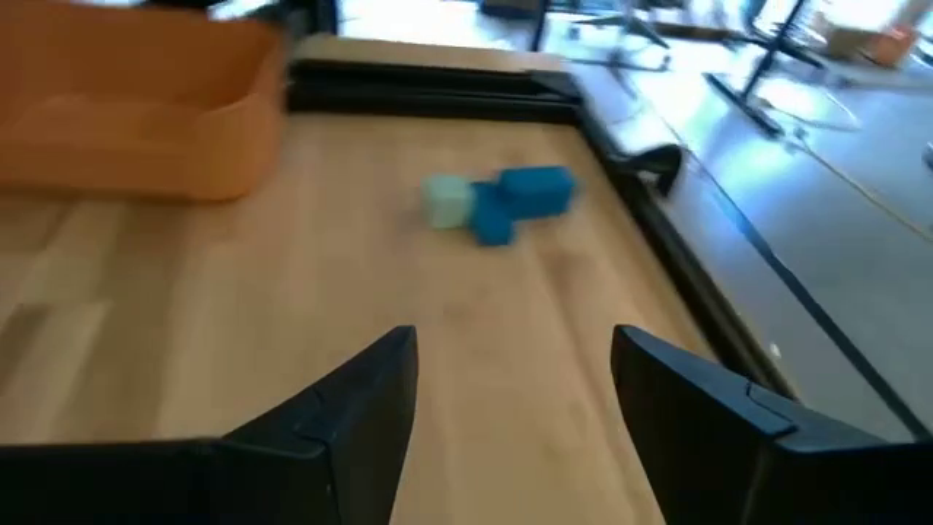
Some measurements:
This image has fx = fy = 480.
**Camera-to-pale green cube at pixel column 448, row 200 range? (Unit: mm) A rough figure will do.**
approx. 339 mm

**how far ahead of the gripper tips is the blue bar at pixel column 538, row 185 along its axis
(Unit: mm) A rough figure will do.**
approx. 263 mm

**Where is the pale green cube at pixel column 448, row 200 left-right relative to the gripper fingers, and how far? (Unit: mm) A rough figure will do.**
31 mm to the left

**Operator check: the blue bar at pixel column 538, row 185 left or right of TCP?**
right

